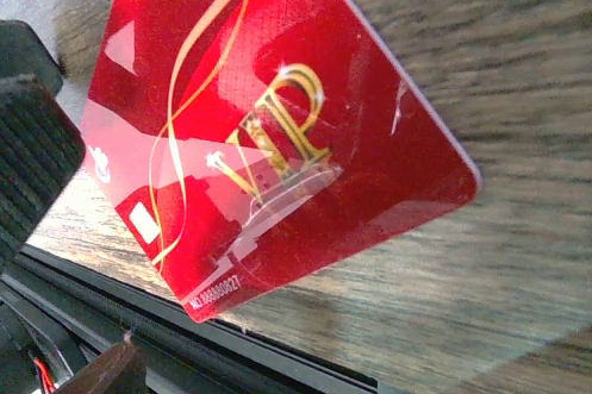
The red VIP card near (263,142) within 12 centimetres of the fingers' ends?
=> Yep.
